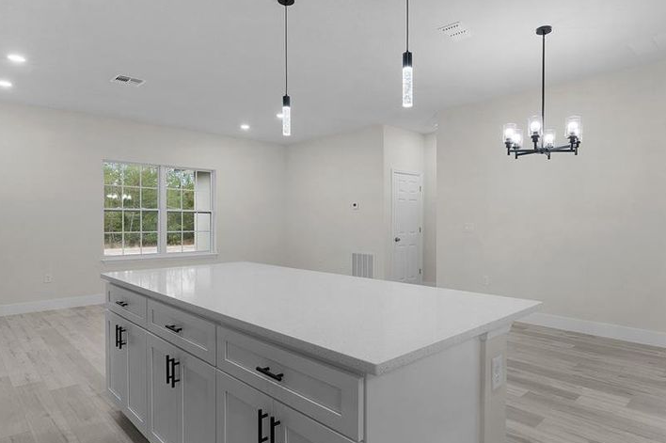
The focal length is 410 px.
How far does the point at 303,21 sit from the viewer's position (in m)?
3.19

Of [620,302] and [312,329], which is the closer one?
[312,329]

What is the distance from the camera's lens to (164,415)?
198 cm

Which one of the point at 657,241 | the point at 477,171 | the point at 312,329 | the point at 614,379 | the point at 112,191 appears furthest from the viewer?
the point at 112,191

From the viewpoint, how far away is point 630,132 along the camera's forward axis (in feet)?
12.8

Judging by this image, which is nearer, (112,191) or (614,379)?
(614,379)

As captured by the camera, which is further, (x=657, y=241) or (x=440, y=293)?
(x=657, y=241)

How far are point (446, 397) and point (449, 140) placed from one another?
466 centimetres

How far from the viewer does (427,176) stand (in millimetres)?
7467

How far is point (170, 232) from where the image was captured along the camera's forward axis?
7054 mm

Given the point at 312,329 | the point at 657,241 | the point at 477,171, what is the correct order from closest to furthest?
the point at 312,329 → the point at 657,241 → the point at 477,171

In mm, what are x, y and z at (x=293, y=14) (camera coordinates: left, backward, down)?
(284, -3089, -1544)

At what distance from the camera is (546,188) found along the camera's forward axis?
4508 mm

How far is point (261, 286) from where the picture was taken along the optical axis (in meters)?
2.16

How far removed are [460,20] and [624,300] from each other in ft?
10.5

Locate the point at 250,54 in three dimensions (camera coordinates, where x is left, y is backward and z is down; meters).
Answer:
(0.75, -3.85, -1.55)

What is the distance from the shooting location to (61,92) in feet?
16.9

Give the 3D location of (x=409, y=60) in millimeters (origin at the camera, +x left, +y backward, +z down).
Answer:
(-398, -2081, -825)

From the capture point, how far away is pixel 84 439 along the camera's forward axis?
94.1 inches

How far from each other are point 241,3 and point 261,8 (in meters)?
0.15

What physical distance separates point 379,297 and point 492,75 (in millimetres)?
3366

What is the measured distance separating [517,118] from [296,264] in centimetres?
489

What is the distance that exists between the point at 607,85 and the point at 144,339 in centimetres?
472
